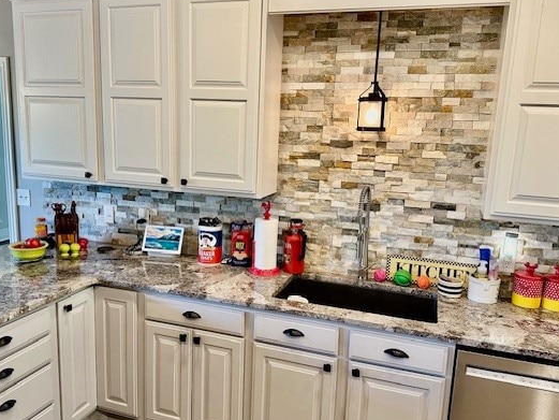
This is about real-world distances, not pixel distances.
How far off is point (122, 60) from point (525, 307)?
2.38 metres

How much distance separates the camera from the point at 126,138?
262 centimetres

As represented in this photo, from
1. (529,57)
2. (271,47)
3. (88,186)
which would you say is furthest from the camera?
(88,186)

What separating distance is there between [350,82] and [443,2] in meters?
0.60

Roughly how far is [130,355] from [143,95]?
1.38 m

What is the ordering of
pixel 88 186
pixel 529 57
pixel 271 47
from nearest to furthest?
pixel 529 57, pixel 271 47, pixel 88 186

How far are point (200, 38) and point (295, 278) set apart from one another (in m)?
1.36

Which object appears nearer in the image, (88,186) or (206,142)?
(206,142)

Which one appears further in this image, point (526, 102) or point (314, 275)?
point (314, 275)

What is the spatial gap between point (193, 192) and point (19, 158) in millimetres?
1474

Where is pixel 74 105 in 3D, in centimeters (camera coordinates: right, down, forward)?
(-117, -59, 267)

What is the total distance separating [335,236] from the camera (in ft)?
8.76

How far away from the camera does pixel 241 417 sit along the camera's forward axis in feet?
7.72

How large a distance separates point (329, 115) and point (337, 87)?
151mm

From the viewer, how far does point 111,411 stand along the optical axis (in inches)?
102

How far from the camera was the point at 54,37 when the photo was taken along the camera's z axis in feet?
8.62

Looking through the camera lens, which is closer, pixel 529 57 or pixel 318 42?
pixel 529 57

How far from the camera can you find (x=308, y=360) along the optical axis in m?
2.19

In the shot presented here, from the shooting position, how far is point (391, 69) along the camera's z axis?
2449 millimetres

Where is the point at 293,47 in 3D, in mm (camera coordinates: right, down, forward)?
(75, -882, 2592)

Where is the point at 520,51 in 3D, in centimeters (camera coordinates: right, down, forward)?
(100, -66, 199)

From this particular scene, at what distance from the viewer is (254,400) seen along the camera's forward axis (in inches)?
90.8

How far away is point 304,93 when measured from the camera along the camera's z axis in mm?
2612
